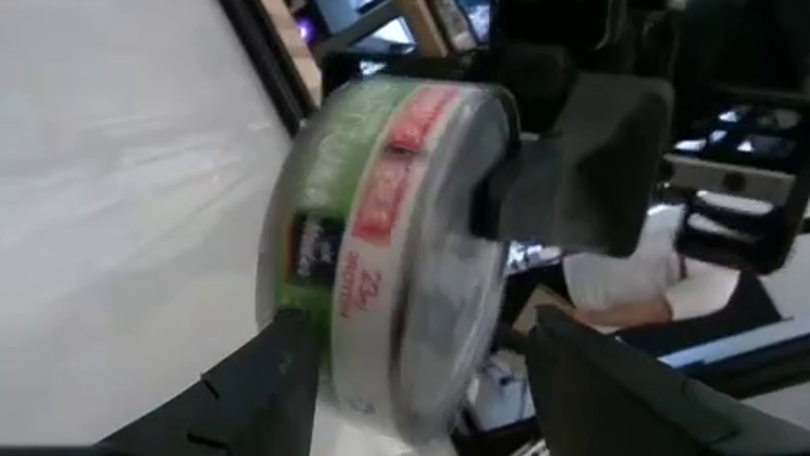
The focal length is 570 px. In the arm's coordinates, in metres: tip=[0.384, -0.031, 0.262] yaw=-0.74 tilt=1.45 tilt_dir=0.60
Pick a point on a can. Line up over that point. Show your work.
Can: pixel (372, 260)
Where the gripper would land: below the picture
Gap right in the picture ≈ -0.009 m
Gap up in the picture ≈ 0.017 m
Picture right, in the arm's axes = (cos(yaw), sin(yaw)) = (cos(-0.74), sin(-0.74)) = (0.738, -0.674)
Picture up, in the arm's axes = (-sin(yaw), cos(yaw)) = (0.674, 0.738)
Move = gap right × picture right + gap up × picture up = -0.009 × (0.738, -0.674) + 0.017 × (0.674, 0.738) = (0.005, 0.019) m
Target = tip + move = (0.384, -0.031) + (0.005, 0.019) = (0.389, -0.012) m
Distance to move = √(0.005² + 0.019²) = 0.01965 m
Lined up already (within 0.02 m)? 0.01965 < 0.02, so yes
